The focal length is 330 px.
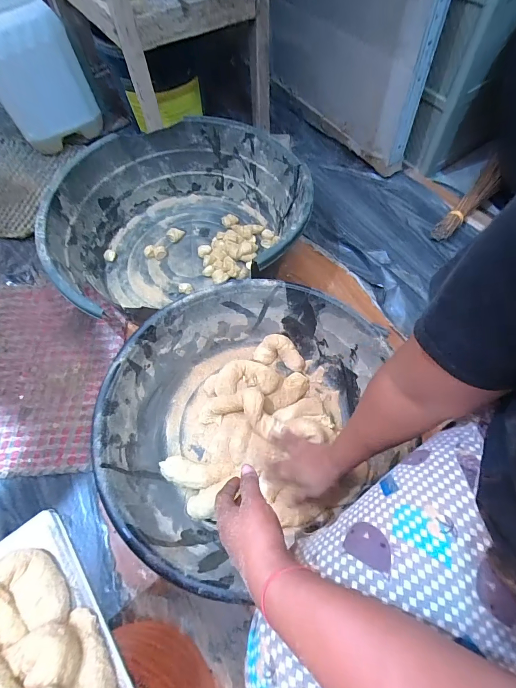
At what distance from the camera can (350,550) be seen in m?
0.31

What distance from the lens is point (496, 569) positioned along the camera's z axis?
0.28m

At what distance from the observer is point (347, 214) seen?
103.3cm

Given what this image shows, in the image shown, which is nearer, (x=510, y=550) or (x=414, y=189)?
(x=510, y=550)

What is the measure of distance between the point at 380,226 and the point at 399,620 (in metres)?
0.98

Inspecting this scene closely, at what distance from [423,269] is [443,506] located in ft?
2.51

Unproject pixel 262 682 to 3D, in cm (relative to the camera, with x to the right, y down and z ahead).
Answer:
(0.4, 28.1, 27.8)

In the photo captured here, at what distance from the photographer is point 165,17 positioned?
31.20 inches

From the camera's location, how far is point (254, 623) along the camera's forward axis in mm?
319

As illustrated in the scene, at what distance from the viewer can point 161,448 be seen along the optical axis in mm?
703

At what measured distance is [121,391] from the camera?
2.092 ft

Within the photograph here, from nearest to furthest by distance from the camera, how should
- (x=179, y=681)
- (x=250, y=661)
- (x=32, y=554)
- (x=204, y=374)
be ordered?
(x=250, y=661) < (x=32, y=554) < (x=179, y=681) < (x=204, y=374)

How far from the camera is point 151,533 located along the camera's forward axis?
0.52m

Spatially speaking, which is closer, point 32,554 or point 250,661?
point 250,661

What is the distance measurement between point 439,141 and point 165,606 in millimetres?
1347

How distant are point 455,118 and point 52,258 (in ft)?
3.69

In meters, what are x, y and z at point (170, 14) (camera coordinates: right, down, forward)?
(-0.208, -0.786, 0.799)

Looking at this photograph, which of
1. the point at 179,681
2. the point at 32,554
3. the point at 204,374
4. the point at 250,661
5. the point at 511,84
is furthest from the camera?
the point at 511,84

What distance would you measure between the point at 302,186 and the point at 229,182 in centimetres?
32.6

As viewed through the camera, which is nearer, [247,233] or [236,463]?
[236,463]

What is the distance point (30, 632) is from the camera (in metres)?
0.30

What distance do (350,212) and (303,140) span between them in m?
0.43

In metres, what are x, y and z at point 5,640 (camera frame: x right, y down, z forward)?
(-0.224, 0.264, 0.297)
